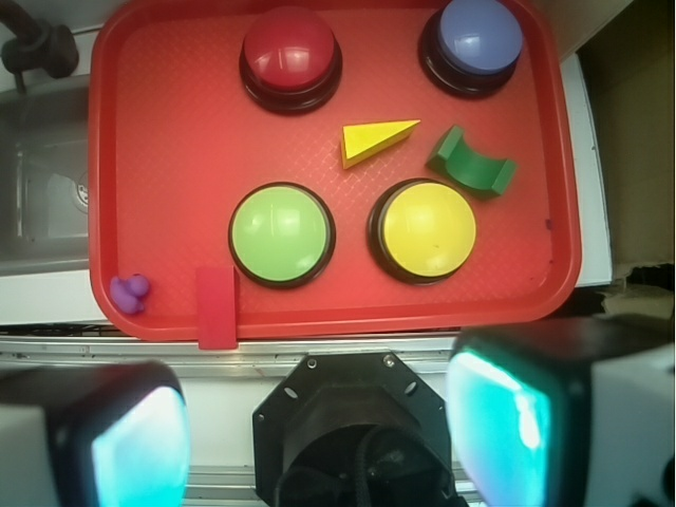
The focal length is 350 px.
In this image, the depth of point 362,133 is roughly 26.3cm.
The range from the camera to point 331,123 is 29.5cm.
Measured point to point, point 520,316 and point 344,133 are 20.2cm apart.
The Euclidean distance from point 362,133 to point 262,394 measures 22.1cm.
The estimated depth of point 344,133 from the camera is 26.2cm.
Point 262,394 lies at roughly 28.2cm from the camera.
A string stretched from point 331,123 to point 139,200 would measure 17.4cm.
